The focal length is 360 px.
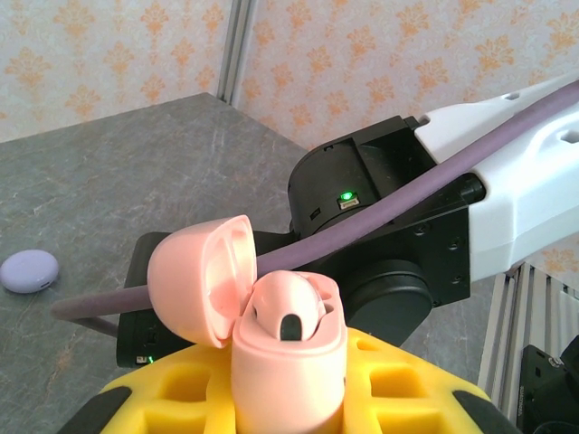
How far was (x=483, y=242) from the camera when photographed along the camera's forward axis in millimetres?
131

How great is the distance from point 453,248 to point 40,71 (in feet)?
1.977

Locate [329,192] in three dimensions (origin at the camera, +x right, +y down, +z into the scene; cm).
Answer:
(1.8, -1.0, 14.5)

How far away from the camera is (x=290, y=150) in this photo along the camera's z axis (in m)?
0.727

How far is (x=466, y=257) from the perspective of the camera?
0.134 metres

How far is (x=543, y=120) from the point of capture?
12.2 cm

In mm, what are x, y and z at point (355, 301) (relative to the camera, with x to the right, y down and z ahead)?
(25, 29, 125)

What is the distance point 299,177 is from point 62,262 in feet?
1.141

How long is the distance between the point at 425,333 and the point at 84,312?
43.8 cm

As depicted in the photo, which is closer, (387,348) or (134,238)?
(387,348)

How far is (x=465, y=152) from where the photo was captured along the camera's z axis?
0.391 ft

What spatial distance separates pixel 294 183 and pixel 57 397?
0.288 meters

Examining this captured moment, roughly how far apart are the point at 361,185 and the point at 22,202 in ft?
1.531

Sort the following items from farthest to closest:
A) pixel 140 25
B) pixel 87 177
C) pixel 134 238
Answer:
pixel 140 25 → pixel 87 177 → pixel 134 238

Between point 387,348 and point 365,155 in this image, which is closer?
point 387,348

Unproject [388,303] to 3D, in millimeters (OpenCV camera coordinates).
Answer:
(36, 30, 124)

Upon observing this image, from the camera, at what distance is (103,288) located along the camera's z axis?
15.07 inches

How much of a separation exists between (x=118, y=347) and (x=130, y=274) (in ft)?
0.113

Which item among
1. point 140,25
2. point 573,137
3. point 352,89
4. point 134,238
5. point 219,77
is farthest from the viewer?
point 219,77

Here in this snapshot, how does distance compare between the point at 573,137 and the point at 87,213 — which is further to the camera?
the point at 87,213

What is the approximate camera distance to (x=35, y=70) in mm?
502

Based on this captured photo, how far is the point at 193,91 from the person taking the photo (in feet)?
2.582

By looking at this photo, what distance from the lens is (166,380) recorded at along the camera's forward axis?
65mm
